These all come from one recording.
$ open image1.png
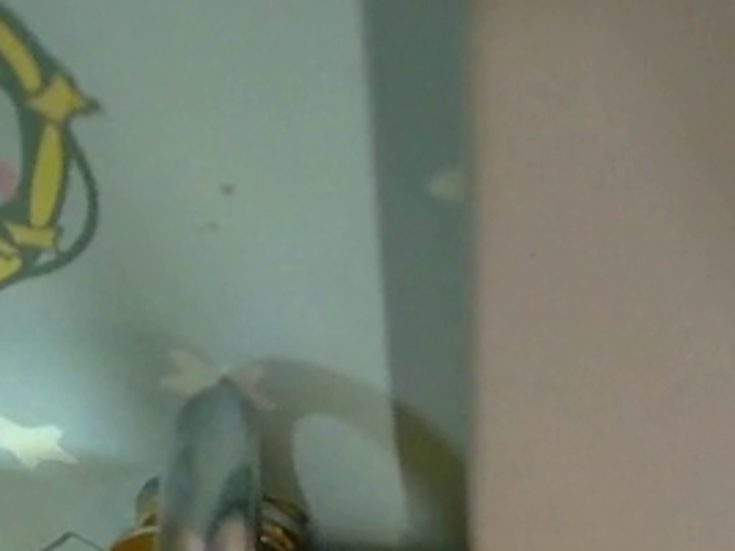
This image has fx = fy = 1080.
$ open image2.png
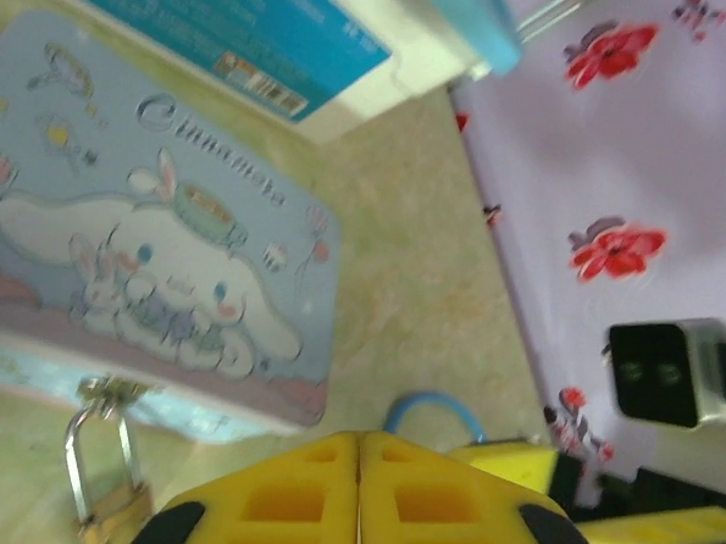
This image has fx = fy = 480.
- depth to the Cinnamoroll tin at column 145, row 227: 7.3 inches.
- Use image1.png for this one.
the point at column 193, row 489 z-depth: 2.4 inches.
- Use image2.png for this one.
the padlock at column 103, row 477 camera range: 8.3 inches.
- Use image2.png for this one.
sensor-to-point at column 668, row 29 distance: 24.7 inches.
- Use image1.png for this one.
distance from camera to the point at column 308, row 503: 3.0 inches.
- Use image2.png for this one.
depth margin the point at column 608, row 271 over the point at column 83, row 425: 17.3 inches.
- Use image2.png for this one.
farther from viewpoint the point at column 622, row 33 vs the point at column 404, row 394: The point at column 622, row 33.
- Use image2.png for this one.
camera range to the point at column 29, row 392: 7.7 inches.
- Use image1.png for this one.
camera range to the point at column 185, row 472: 2.5 inches.
